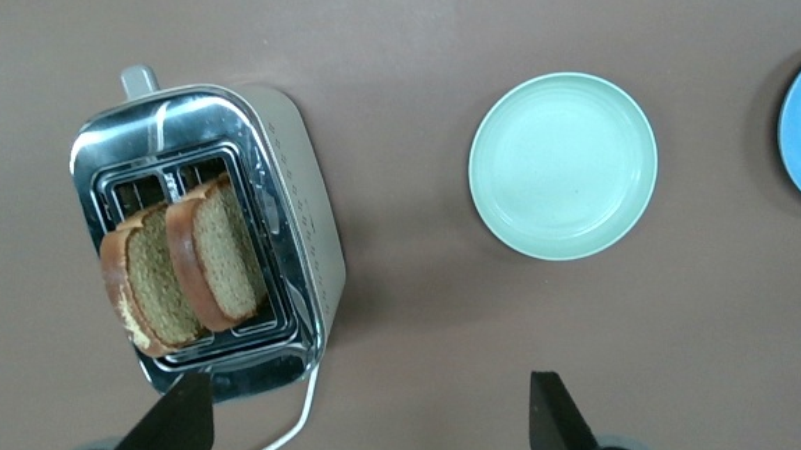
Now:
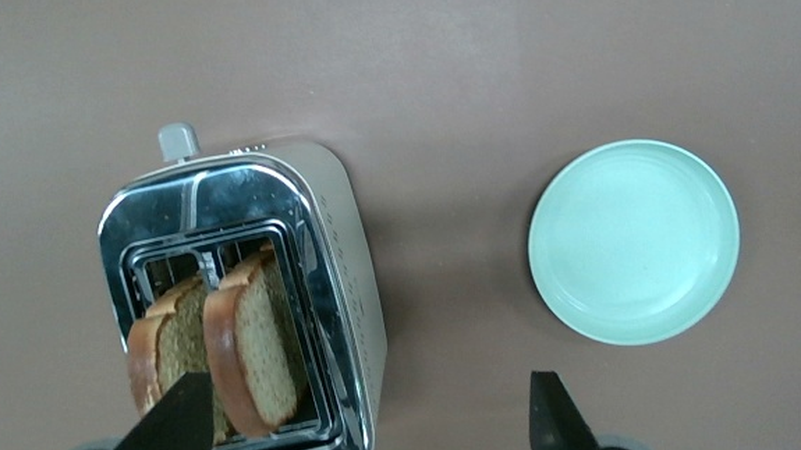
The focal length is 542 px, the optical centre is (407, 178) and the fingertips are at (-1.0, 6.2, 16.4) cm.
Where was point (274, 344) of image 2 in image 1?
[232, 253]
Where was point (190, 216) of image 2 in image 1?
[150, 142]
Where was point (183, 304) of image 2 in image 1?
[149, 221]
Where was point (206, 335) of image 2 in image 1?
[168, 239]
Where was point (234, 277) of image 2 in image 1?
[193, 193]
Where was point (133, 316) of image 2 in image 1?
[104, 231]
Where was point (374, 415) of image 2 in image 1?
[325, 316]
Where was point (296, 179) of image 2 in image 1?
[244, 106]
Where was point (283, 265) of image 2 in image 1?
[236, 182]
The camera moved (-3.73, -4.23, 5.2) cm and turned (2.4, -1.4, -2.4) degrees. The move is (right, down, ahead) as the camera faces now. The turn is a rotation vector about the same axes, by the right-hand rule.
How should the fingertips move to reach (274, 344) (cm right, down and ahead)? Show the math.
Same point in image 1: (232, 253)
Lens distortion: small
Without the rotation = (232, 253) rotated by (-2.4, 1.4, 2.4) degrees = (242, 268)
Parallax in y = 268 - 344 = -76 px
Pixels from centre = 268 - 178 = 90 px
Depth = (focal length * move down - pixels from centre * move ahead) / parallax = (542 * (-4.23) - 90 * 5.2) / (-76) = (-2292.66 - 468) / (-76) = -2760.66 / (-76) = 36.3 cm
Right of the camera = (x - centre x) * depth / focal length = (274 - 407) * 36.3 / 542 = -8.9 cm
Down from the camera = (y - centre y) * depth / focal length = (344 - 178) * 36.3 / 542 = 11.1 cm
Offset = (right, down, depth) - fingertips = (-8.9, 11.1, 36.3) - (-1.0, 6.2, 16.4) = (-7.9, 4.9, 19.9) cm
Between the fingers? no
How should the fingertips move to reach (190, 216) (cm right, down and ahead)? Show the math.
Same point in image 1: (150, 142)
Lens distortion: small
Without the rotation = (150, 142) rotated by (-2.4, 1.4, 2.4) degrees = (168, 155)
Parallax in y = 155 - 216 = -61 px
Pixels from centre = 155 - 178 = -23 px
Depth = (focal length * move down - pixels from centre * move ahead) / parallax = (542 * (-4.23) - (-23) * 5.2) / (-61) = (-2292.66 - (-119.6)) / (-61) = -2173.06 / (-61) = 35.6 cm
Right of the camera = (x - centre x) * depth / focal length = (190 - 407) * 35.6 / 542 = -14.3 cm
Down from the camera = (y - centre y) * depth / focal length = (216 - 178) * 35.6 / 542 = 2.5 cm
Offset = (right, down, depth) - fingertips = (-14.3, 2.5, 35.6) - (-1.0, 6.2, 16.4) = (-13.3, -3.7, 19.2) cm
Between the fingers? no
